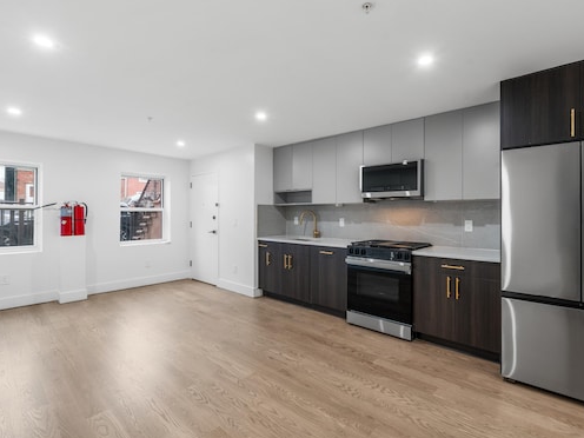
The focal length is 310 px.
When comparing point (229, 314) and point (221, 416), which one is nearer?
point (221, 416)

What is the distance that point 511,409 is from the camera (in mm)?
2088

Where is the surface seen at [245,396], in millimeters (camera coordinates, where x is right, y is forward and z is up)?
(-331, 2360, -1312)

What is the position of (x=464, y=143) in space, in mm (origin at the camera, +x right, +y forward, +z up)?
(1843, 3177, 807)

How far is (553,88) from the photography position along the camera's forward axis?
2.24m

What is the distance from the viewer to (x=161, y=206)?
636 cm

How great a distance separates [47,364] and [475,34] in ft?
14.0

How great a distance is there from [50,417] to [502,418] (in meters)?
3.00

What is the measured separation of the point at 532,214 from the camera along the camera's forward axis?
2.31 m

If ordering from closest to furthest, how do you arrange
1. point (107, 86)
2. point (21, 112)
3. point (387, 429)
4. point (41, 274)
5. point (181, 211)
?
point (387, 429) → point (107, 86) → point (21, 112) → point (41, 274) → point (181, 211)

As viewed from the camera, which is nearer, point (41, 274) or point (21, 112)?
point (21, 112)

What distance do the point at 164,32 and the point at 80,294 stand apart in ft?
14.8

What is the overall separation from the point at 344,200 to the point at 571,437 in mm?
3095

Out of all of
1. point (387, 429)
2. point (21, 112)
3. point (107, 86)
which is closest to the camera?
point (387, 429)

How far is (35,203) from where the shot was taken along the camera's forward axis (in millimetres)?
4971

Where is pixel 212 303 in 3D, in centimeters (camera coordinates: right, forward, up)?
(-116, 477, -125)

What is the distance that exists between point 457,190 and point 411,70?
1.46m

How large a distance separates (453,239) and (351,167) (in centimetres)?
157

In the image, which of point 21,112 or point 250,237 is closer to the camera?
point 21,112

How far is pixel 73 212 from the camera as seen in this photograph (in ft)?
16.4

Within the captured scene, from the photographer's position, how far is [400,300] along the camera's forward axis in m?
3.31

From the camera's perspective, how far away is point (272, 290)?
4.85 meters

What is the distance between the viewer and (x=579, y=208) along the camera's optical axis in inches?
83.1
